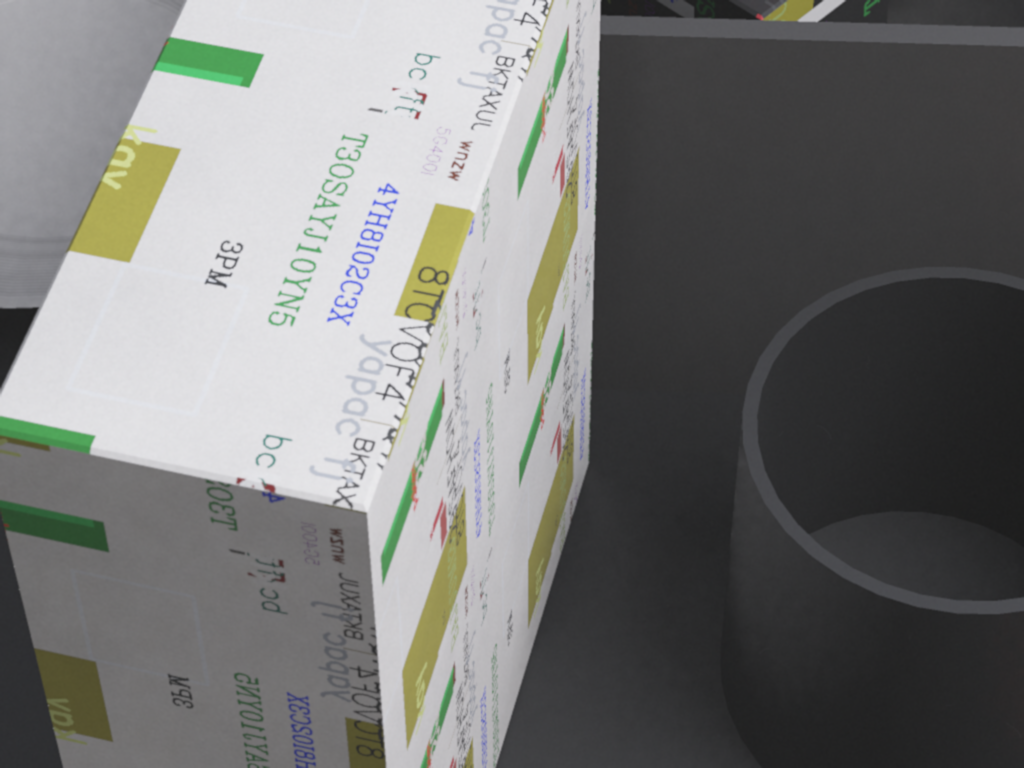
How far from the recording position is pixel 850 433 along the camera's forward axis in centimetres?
64.5

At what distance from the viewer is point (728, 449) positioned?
27.17 inches

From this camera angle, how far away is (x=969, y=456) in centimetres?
65.4

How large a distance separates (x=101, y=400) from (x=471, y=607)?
0.124m

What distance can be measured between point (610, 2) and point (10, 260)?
6.33 inches

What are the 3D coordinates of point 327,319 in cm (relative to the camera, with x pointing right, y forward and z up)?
(-3.0, 46.9, 1.0)

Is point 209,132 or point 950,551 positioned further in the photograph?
point 950,551

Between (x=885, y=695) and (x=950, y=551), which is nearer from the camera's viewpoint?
(x=885, y=695)

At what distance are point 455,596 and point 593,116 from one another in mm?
110

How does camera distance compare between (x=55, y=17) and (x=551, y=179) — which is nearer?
(x=551, y=179)

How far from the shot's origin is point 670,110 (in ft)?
2.050

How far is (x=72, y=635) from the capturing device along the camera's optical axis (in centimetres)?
49.8

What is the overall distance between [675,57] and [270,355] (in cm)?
17.7

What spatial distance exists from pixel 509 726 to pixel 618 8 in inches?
7.09

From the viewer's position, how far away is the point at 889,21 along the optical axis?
77.6cm

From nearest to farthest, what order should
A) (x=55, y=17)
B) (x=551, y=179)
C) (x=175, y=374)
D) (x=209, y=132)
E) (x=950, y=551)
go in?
(x=175, y=374) → (x=209, y=132) → (x=551, y=179) → (x=950, y=551) → (x=55, y=17)

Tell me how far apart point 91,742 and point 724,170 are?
201mm

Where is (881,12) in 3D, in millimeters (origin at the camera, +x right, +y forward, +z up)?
(90, 702, 90)

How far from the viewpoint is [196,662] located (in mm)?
494

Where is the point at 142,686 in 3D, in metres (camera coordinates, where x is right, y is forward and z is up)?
(-0.065, 0.506, -0.053)

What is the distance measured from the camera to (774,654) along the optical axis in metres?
0.601

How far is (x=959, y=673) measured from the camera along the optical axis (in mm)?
572

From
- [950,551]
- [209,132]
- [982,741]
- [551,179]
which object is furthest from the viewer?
[950,551]
